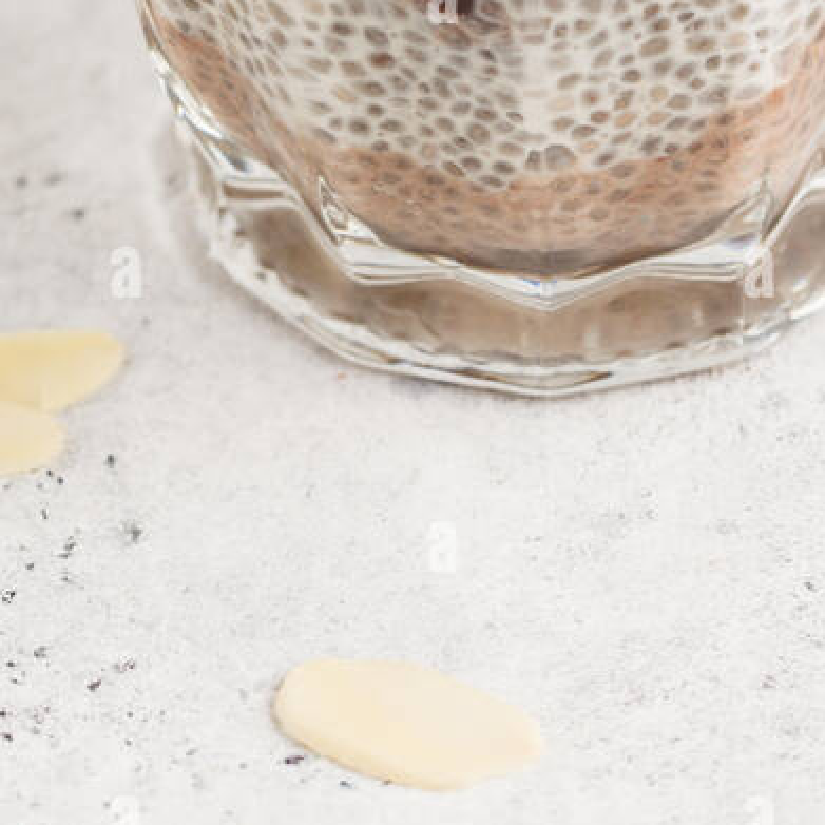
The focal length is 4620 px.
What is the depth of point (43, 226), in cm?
41.9
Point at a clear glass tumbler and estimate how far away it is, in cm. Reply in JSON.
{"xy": [623, 7], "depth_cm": 36.7}
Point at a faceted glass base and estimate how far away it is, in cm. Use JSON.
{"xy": [553, 311], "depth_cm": 39.7}
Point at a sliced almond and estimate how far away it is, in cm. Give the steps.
Position in the image: (404, 724)
Edges: (275, 697), (541, 750)
Size in the image = sqrt((541 - 275)^2 + (750 - 697)^2) = 271 px
True size ≈ 2.2 cm
Distance from the camera = focal length * true size / size in the image = 4620 * 2.2 / 271 = 37.5 cm
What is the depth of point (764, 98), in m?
0.38
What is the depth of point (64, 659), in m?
0.38
